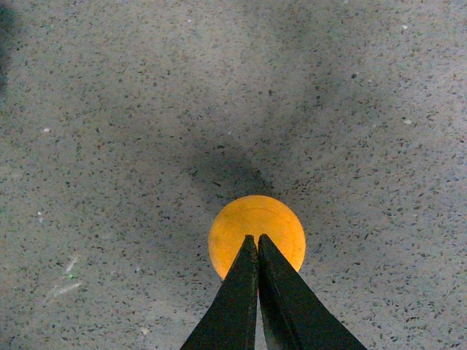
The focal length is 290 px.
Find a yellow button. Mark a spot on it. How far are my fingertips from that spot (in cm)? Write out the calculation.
Where the fingertips would meet: pixel (256, 243), depth ≈ 10.0 cm
Yellow button: pixel (255, 215), depth ≈ 11.4 cm
Forward = object depth - fingertip depth = 11.4 - 10.0 = 1.4 cm
Right of the fingertips ≈ 0.1 cm
Down from the fingertips ≈ -0.8 cm
Straight-line distance = √(forward² + right² + down²) = √(1.4² + 0.1² + (-0.8)²) = 1.6 cm
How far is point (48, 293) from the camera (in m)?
0.182
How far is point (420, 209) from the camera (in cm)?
17.8
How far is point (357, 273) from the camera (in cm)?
17.4
